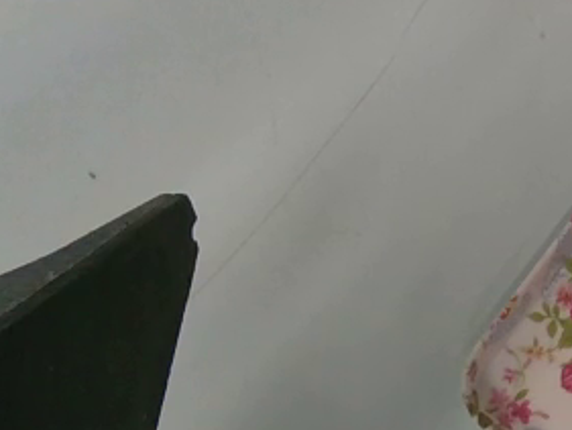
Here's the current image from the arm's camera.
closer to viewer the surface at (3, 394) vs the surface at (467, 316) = surface at (3, 394)
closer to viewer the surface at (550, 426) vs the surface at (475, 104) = surface at (550, 426)
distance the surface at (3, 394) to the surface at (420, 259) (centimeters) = 30.3
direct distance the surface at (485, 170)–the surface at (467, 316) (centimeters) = 7.4
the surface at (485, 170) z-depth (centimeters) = 39.0
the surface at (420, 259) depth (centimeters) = 38.0
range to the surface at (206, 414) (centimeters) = 37.1
